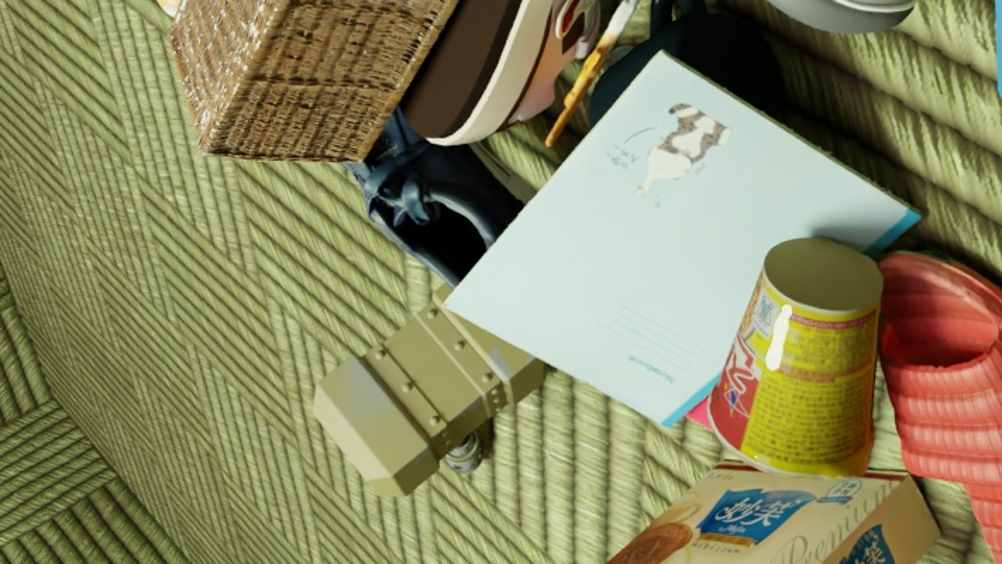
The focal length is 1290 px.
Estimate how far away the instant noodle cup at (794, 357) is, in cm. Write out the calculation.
Edge pixels: (795, 238), (795, 474)
Physical size ≈ 13.6 cm
Apparent size = 474 - 238 = 236 px
Depth = focal length · physical size / apparent size = 1290 · 13.6 / 236 = 74.3 cm
